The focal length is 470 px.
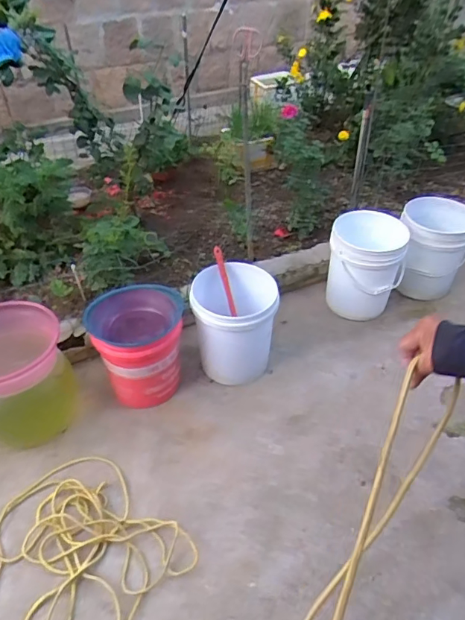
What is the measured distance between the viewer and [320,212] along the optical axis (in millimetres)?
2400

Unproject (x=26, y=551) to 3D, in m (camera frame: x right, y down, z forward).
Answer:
(-0.592, 0.695, 1.364)

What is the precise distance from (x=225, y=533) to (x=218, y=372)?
568 millimetres

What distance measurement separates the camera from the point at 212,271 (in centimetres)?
178.5

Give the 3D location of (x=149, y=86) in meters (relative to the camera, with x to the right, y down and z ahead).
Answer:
(-0.328, -0.884, 1.874)

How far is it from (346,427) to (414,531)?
0.396m

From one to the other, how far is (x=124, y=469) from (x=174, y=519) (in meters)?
0.252

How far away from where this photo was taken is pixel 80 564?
1.352m

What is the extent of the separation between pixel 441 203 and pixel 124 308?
4.844 feet

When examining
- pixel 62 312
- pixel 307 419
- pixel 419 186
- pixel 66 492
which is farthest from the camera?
pixel 419 186

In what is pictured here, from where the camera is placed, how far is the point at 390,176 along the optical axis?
259.5cm

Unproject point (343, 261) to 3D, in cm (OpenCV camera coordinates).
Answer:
(45.4, -20.0, 194.7)

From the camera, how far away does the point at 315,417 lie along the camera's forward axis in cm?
171.6

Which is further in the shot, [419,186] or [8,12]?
[419,186]

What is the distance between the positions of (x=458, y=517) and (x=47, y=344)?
4.694 ft

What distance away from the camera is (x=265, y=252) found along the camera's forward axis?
2.377m

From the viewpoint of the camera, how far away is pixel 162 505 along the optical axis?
1460mm

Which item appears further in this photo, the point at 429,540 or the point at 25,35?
the point at 25,35

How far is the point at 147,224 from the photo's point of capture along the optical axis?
8.366 ft

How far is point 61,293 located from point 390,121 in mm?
1607

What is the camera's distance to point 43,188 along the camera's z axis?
190.3 centimetres

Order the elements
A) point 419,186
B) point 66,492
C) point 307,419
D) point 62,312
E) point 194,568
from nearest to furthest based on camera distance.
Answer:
point 194,568, point 66,492, point 307,419, point 62,312, point 419,186

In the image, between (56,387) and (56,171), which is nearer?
(56,387)
